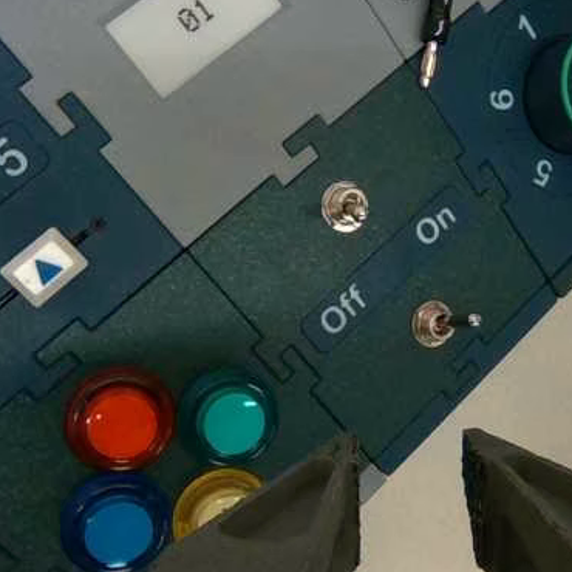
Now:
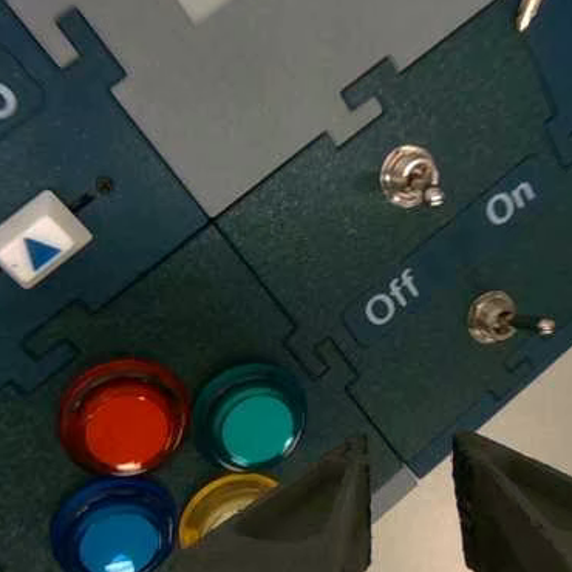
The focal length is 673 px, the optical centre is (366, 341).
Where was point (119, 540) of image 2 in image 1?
moved
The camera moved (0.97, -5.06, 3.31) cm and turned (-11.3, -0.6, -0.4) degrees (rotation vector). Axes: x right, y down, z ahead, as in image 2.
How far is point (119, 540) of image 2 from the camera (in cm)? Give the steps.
Match in image 1: it moved, so can't triangulate
Estimated depth ≈ 17.6 cm
